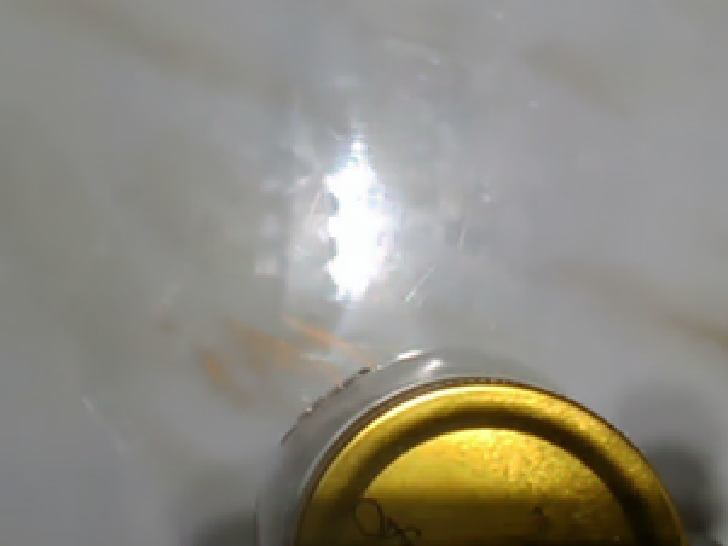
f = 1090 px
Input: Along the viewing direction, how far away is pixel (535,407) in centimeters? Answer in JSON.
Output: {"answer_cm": 18.0}
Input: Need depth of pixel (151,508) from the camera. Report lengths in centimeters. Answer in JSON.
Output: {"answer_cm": 28.7}
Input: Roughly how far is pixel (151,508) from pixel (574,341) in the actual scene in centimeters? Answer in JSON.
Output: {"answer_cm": 12.2}
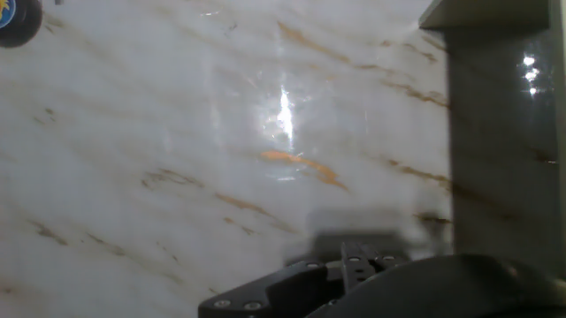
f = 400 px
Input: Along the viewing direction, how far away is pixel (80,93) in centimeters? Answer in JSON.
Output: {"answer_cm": 48.1}
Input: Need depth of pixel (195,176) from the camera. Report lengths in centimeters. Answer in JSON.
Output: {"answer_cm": 47.6}
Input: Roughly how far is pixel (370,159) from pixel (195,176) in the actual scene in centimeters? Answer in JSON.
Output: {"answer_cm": 20.9}
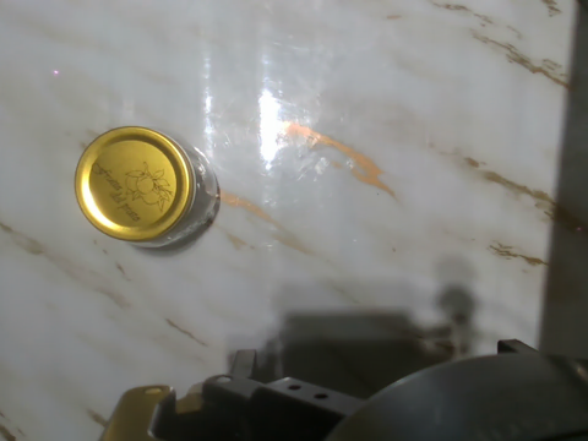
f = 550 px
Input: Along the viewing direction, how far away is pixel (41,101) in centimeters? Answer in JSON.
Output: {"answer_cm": 42.0}
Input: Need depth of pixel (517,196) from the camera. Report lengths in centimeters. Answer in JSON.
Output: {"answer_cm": 43.1}
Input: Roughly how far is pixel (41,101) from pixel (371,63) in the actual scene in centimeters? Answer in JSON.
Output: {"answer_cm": 25.4}
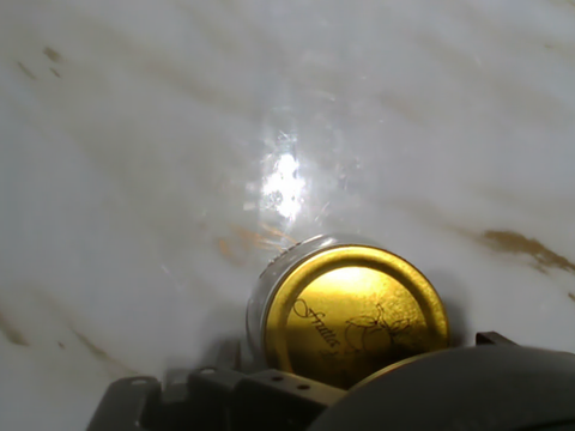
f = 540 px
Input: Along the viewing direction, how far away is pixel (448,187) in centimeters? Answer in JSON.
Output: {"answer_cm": 30.4}
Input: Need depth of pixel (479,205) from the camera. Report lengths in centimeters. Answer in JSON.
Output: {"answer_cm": 30.4}
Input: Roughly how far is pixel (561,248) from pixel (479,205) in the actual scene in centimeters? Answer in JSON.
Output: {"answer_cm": 4.9}
